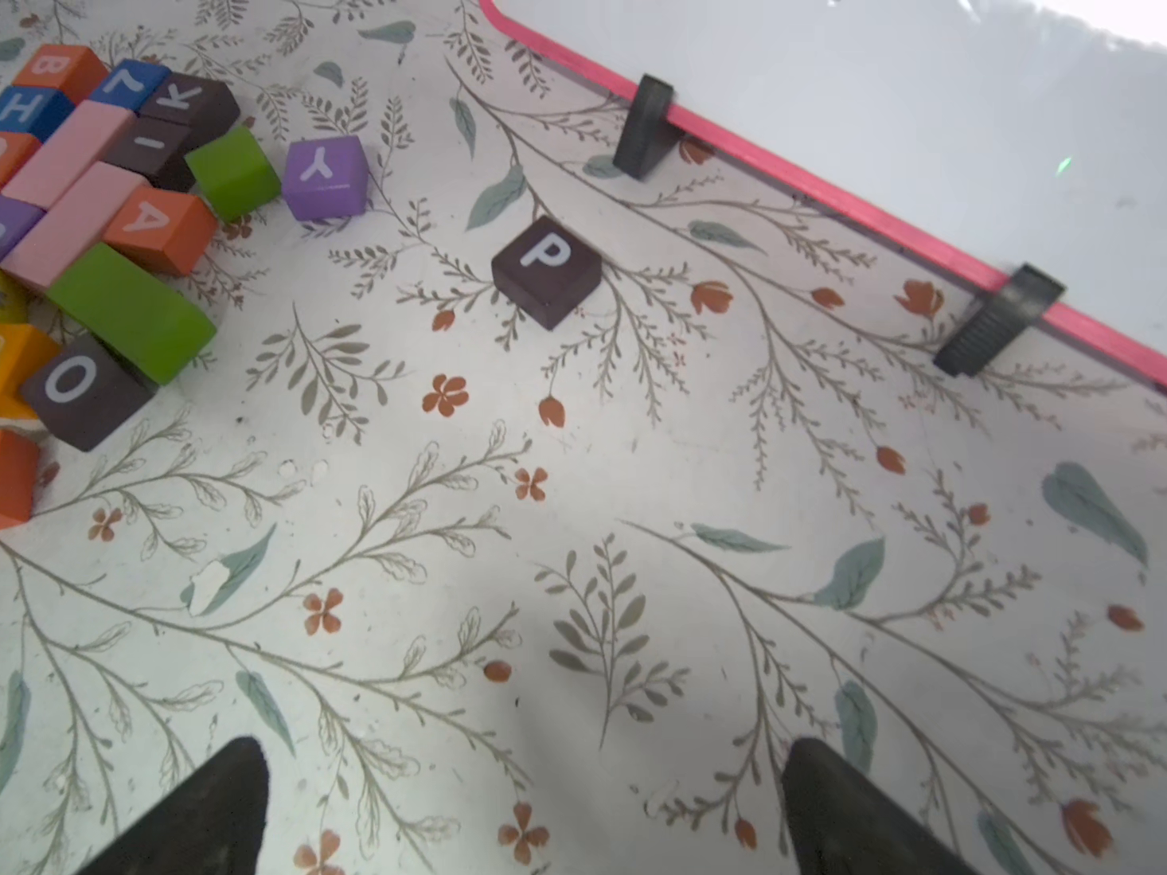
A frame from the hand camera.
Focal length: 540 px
If this photo were cut into a left photo and a right photo, which one, left or right, would the pink bar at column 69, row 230 mostly be missing from?
1) right
2) left
1) right
If this photo were flipped left-to-right, on which side would the green block at column 144, row 320 appear, left or right?
1) right
2) left
1) right
